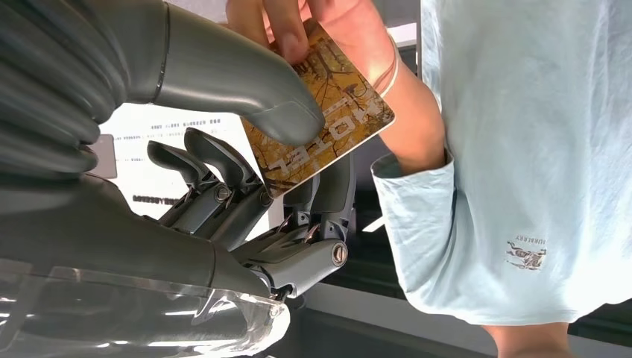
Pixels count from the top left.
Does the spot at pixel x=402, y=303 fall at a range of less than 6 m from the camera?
yes

